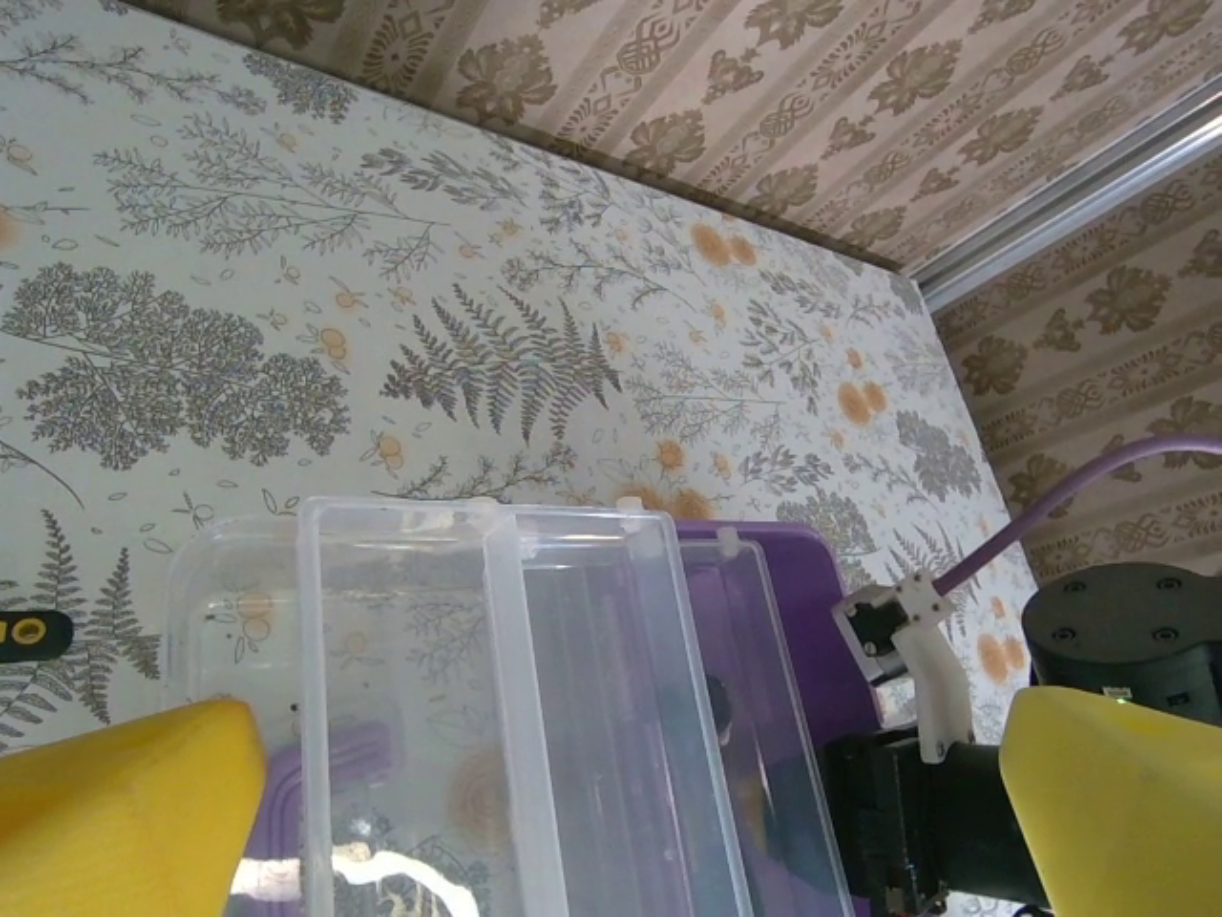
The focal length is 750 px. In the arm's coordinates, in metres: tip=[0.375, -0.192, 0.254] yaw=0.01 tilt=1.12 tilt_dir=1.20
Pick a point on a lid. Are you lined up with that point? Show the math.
Lid: at (795, 877)
Going straight down, the gripper lands at: (226, 840)
Offset right in the picture ≈ 0.200 m
Offset up in the picture ≈ -0.013 m
Picture right, in the arm's axes = (cos(yaw), sin(yaw)) = (cos(0.01), sin(0.01)) = (1.000, 0.010)
Picture up, in the arm's axes = (-sin(yaw), cos(yaw)) = (-0.010, 1.000)
Move = offset right * picture right + offset up * picture up = 0.200 * (1.000, 0.010) + (-0.013) * (-0.010, 1.000) = (0.200, -0.011) m
Goal = tip + move = (0.375, -0.192) + (0.200, -0.011) = (0.575, -0.203) m
Distance to move = sqrt(0.200^2 + (-0.011)^2) = 0.200 m
Lined up (within 0.02 m)? 0.200 >= 0.02, so no
